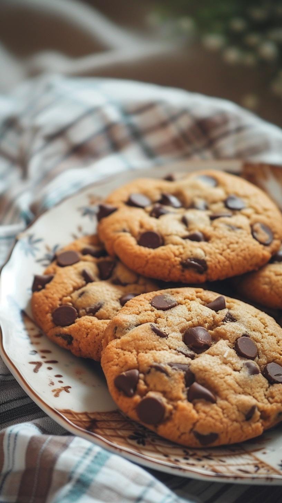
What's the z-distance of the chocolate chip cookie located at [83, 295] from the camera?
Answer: 31.6 cm
